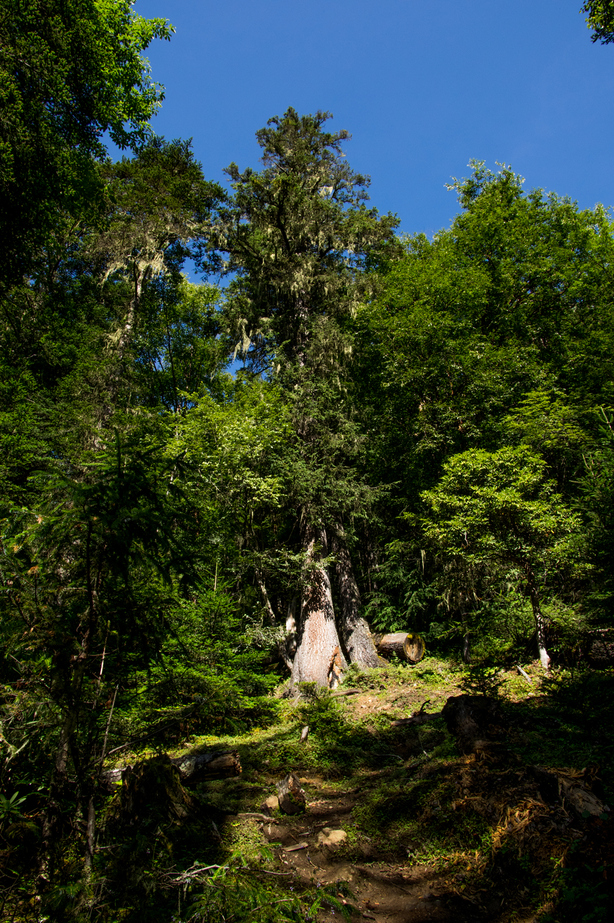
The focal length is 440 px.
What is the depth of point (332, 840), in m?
4.125
